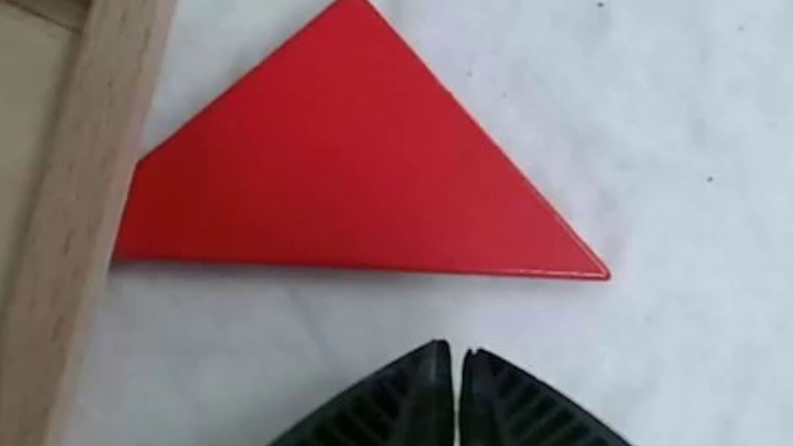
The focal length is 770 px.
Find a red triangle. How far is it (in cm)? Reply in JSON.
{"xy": [338, 160], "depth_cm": 12.8}
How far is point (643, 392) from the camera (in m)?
0.143
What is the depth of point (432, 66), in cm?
14.2
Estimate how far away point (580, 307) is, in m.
0.143
